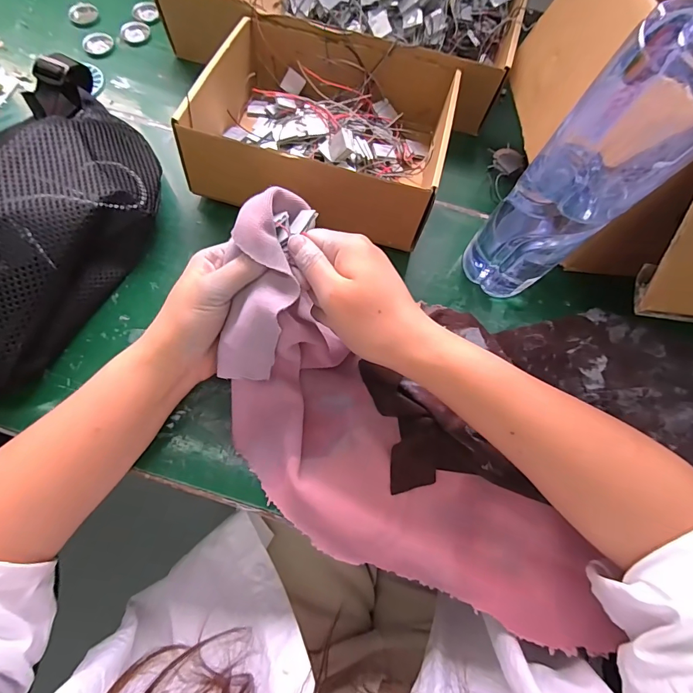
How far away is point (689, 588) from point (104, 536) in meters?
0.602

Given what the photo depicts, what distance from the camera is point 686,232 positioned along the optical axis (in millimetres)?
252

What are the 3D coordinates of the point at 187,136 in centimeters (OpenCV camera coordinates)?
(-12.2, -16.1, 29.8)

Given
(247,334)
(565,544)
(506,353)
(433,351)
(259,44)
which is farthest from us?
(259,44)

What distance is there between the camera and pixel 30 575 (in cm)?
23.0

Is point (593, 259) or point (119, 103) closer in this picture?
point (593, 259)

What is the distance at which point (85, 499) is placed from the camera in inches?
10.03

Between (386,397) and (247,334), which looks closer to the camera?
(247,334)

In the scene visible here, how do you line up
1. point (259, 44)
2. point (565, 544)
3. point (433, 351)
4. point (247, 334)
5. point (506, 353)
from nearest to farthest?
point (433, 351)
point (247, 334)
point (565, 544)
point (506, 353)
point (259, 44)

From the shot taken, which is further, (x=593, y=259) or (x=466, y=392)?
(x=593, y=259)

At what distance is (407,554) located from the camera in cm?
28.5

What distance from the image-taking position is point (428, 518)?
29.1cm

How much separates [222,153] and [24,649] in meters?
0.342

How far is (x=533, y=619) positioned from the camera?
280mm

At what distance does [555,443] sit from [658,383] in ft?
0.615

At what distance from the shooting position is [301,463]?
0.954 ft

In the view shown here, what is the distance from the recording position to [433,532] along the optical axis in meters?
0.289

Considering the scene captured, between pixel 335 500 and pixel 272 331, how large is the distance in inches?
5.09

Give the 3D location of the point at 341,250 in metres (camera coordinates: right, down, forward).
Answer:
(-0.003, -0.057, 0.234)

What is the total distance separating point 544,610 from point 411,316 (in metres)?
0.225

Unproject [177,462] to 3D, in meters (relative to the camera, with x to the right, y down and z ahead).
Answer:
(-0.123, 0.084, 0.287)

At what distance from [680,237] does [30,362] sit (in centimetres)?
44.3

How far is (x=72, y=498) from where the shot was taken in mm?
245
